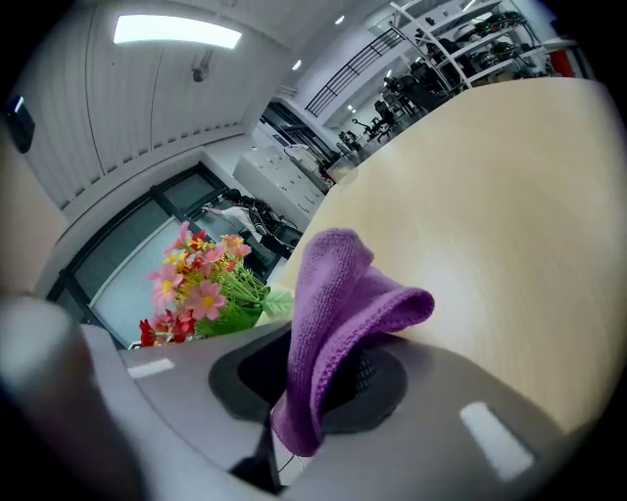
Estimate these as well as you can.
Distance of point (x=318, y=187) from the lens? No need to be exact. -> That's 299 cm.
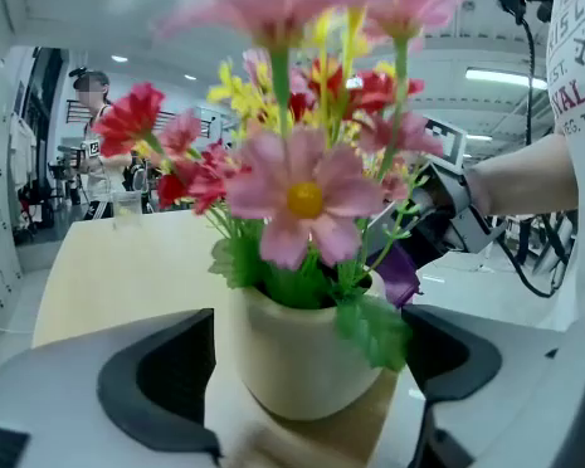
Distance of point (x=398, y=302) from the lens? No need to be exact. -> That's 17 cm.
